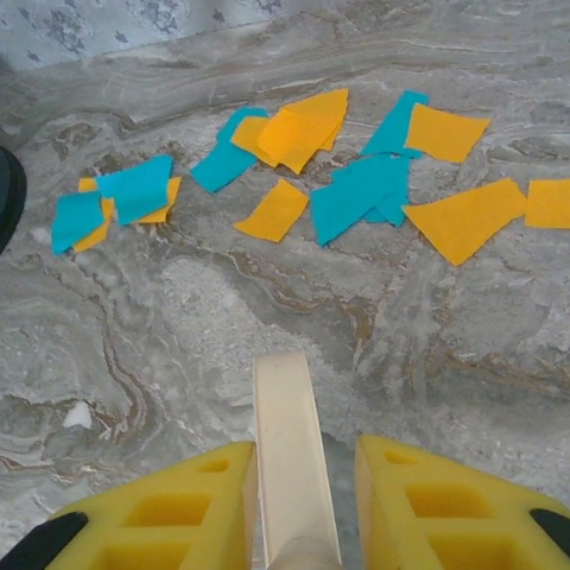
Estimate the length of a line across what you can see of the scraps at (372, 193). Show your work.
Physical span: about 7.3 cm
Edges: (311, 210), (407, 184)
Span in pixels = sqrt((407 - 311)^2 + (210 - 184)^2) = 99 px
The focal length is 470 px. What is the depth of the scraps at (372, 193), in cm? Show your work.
Depth = focal length * physical span / span in pixels = 470 * 7.3 / 99 = 34.7 cm
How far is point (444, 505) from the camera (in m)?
0.072
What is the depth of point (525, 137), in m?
0.333
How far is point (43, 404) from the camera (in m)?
0.321
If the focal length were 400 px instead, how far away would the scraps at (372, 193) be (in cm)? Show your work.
Depth = focal length * physical span / span in pixels = 400 * 7.3 / 99 = 29.5 cm
